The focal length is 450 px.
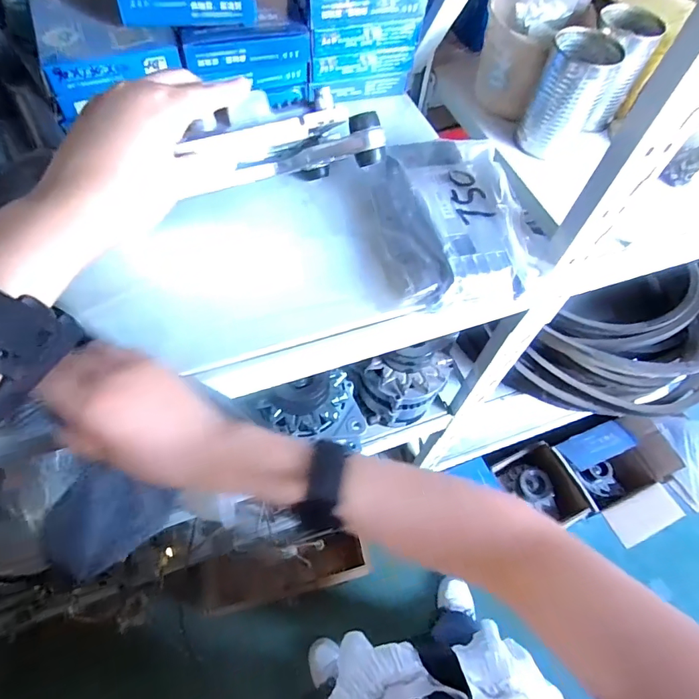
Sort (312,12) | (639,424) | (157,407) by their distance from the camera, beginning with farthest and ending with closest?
(639,424) → (312,12) → (157,407)

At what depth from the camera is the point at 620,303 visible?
0.88 m

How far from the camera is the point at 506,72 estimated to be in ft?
1.75

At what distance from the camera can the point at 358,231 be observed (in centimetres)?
45.8

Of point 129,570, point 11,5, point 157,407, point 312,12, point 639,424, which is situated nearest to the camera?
point 157,407

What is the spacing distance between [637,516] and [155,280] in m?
1.39

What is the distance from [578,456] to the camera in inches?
53.34

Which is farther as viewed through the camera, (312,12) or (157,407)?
(312,12)

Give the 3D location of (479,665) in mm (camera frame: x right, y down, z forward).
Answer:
(123, 298, 427)

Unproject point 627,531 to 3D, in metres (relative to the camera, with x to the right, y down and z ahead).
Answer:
(0.765, 0.501, 1.246)

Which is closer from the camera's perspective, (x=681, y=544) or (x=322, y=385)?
(x=322, y=385)

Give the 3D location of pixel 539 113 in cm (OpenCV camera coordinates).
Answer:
(21.7, -27.0, 51.8)

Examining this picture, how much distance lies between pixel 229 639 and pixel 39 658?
0.38 meters

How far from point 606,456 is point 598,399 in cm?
73.3

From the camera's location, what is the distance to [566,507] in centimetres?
125.8

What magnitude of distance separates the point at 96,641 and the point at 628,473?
1.45 meters

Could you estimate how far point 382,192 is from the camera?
0.47 metres

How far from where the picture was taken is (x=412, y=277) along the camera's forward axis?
1.364 feet

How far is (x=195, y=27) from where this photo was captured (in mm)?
462

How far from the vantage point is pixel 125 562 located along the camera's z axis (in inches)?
36.50

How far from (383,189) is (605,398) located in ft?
1.63

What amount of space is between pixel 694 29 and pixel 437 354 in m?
0.43

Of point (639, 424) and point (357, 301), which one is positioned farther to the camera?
point (639, 424)
